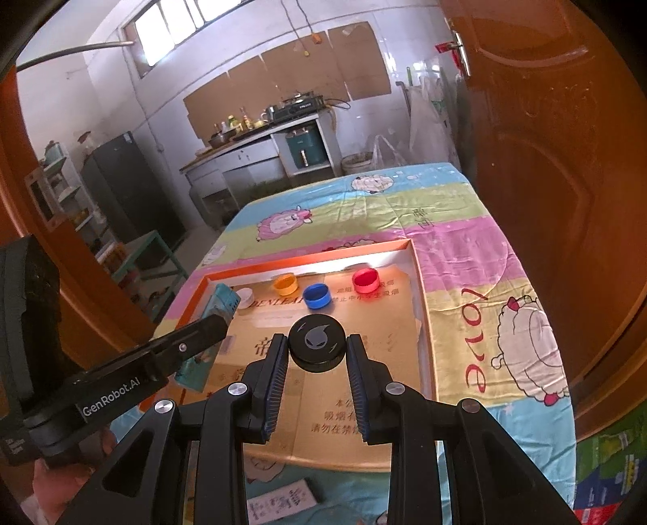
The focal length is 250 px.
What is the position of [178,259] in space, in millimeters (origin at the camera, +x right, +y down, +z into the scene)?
(-1403, -172, 2221)

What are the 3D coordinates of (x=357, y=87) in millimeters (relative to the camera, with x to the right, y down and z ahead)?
(297, -1452, 1492)

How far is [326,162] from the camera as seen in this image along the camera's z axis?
160.5 cm

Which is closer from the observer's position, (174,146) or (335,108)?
(335,108)

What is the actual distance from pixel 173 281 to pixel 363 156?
67.29 inches

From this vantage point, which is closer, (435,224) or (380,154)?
(435,224)

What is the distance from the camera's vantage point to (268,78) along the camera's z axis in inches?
60.14

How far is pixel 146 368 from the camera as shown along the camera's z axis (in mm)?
90

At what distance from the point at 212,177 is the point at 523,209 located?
6.413 feet

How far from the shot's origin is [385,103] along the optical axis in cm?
153.2

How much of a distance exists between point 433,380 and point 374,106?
2004 mm

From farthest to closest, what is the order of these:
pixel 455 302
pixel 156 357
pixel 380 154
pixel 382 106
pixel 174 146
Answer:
1. pixel 174 146
2. pixel 382 106
3. pixel 380 154
4. pixel 455 302
5. pixel 156 357

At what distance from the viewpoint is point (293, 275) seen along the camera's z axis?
32.0 centimetres

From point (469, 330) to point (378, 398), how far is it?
0.171 m

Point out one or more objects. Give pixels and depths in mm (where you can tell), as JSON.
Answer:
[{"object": "sheep-print cloth", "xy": [485, 283], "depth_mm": 226}, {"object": "small printed card", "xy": [283, 501]}, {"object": "tray", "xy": [416, 284], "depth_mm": 238}, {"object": "black cap", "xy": [316, 343], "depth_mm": 119}]

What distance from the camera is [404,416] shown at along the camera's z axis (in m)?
0.064

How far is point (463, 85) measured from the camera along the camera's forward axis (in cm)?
94.3

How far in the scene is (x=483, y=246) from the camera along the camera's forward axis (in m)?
0.264
